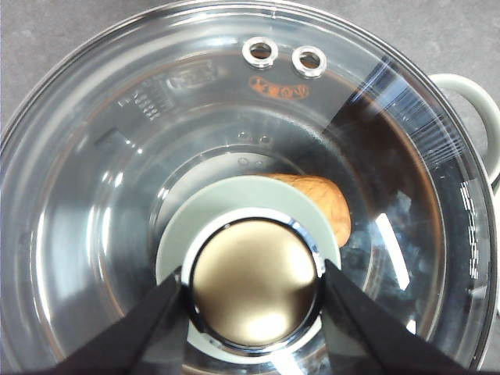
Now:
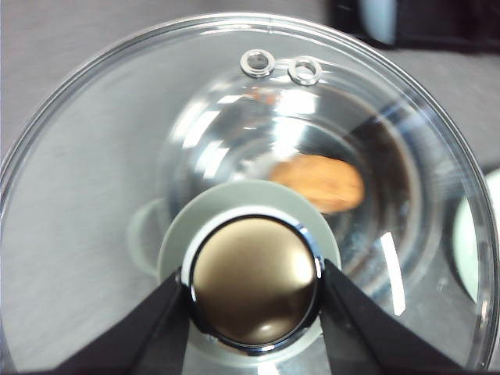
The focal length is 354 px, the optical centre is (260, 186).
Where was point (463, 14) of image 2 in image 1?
out of view
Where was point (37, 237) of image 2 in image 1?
out of view
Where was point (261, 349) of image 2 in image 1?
moved
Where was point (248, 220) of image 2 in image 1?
moved
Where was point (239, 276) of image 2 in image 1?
moved
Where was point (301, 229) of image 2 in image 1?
moved
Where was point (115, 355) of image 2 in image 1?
on the gripper
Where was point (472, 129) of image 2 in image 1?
[490, 84]
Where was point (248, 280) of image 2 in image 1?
moved
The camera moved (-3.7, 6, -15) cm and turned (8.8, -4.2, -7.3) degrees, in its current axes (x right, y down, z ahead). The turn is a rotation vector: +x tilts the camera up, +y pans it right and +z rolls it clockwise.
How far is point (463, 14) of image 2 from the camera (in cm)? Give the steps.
Match in image 1: out of view, so can't triangulate
Estimated depth ≈ 49.3 cm
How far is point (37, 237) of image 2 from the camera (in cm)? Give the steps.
Match in image 1: out of view, so can't triangulate
Estimated depth ≈ 43.7 cm
